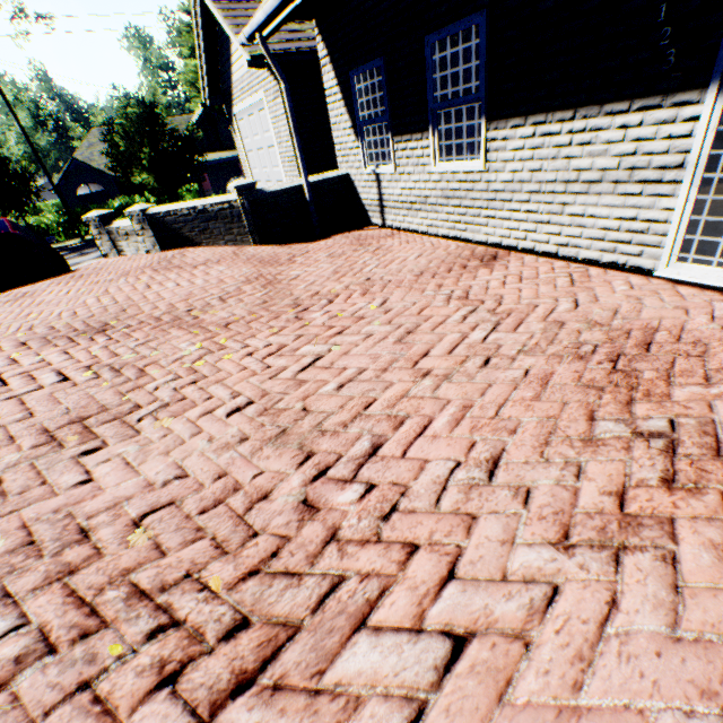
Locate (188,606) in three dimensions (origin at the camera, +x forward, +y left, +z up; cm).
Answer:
(161, 77, -109)

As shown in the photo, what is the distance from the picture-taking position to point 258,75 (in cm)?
940

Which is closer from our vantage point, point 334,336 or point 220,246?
point 334,336

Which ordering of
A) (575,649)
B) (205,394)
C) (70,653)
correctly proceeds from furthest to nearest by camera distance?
1. (205,394)
2. (70,653)
3. (575,649)

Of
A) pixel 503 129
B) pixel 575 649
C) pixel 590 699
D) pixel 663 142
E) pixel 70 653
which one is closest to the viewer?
pixel 590 699

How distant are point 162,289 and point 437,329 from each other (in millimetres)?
4265

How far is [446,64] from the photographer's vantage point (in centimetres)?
503

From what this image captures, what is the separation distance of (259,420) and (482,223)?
4.33m

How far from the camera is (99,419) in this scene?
2.84 metres

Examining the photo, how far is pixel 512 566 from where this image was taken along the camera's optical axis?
1571 millimetres

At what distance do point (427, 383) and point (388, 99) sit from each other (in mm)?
5302

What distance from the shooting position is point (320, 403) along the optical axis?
2.72 meters

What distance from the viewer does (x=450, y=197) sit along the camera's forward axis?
5.54 metres

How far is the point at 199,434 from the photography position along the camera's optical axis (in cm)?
258

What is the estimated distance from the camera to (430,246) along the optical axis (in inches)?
227

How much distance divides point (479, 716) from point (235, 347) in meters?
3.25

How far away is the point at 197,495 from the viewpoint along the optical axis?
6.96 feet

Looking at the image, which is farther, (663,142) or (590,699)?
(663,142)

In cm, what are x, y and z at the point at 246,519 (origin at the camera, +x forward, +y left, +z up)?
(195, 62, -85)

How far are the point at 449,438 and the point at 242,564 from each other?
1326 mm

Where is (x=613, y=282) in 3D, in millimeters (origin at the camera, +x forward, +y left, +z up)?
(3783, -2642, 822)

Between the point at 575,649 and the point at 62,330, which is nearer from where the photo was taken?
the point at 575,649

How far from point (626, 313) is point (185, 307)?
4.90 m
